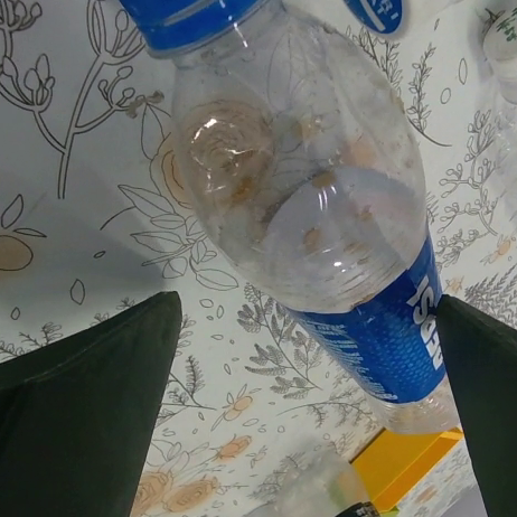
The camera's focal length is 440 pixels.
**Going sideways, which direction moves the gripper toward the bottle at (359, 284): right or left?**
right

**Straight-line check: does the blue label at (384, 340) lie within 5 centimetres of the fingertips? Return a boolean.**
True

